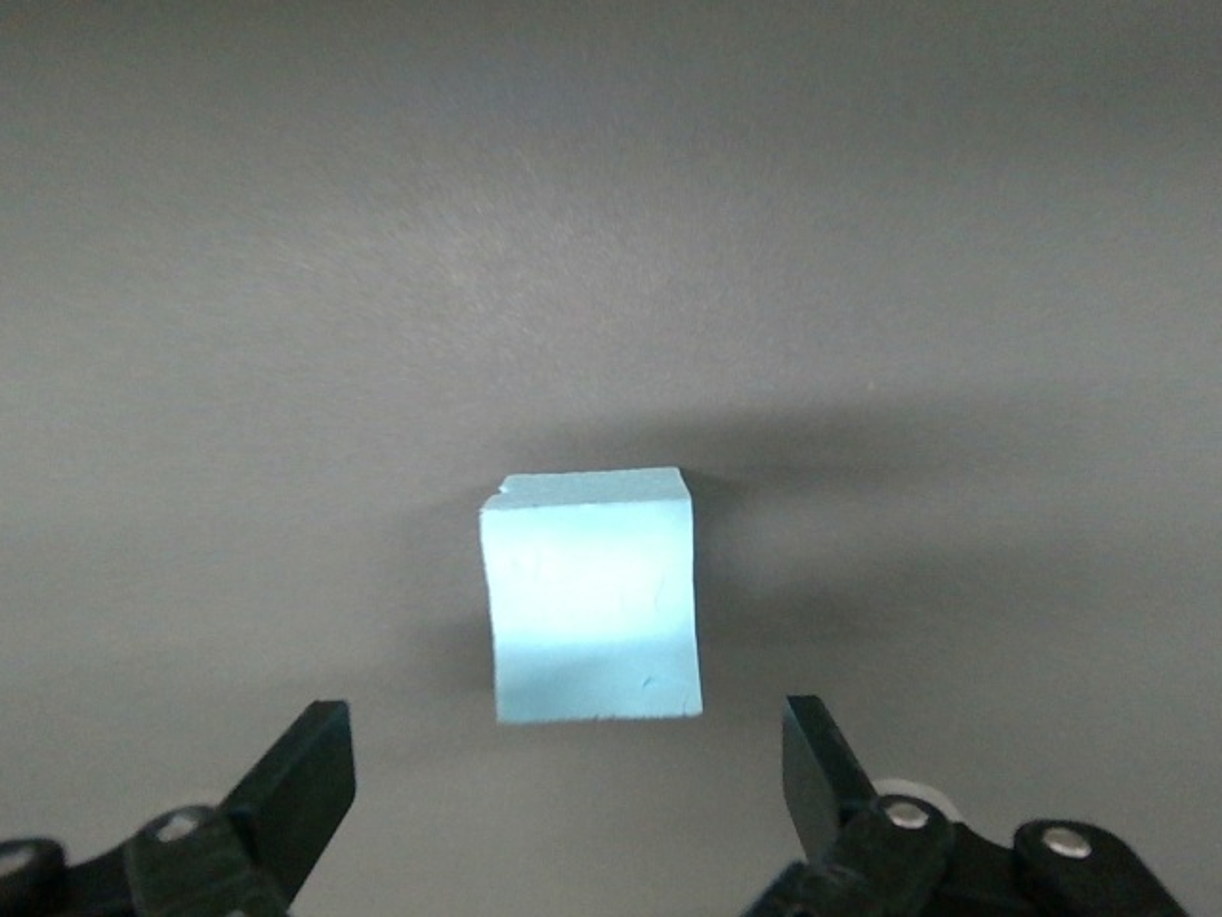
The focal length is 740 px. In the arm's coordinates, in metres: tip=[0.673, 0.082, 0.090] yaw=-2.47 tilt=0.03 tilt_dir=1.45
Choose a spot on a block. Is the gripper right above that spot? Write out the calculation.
Block: pixel (587, 549)
Where the gripper would land: (580, 686)
Error right in the image: about 0.002 m
Error up in the image: about 0.038 m
Image right, in the arm's axes = (cos(yaw), sin(yaw)) = (cos(-2.47), sin(-2.47)) = (-0.783, -0.622)
Image up, in the arm's axes = (-sin(yaw), cos(yaw)) = (0.622, -0.783)
Move = error right * image right + error up * image up = 0.002 * (-0.783, -0.622) + 0.038 * (0.622, -0.783) = (0.022, -0.031) m
Goal = tip + move = (0.673, 0.082) + (0.022, -0.031) = (0.695, 0.051) m
Length of the move = sqrt(0.022^2 + (-0.031)^2) = 0.038 m
Lined up (within 0.02 m)? 0.038 >= 0.02, so no
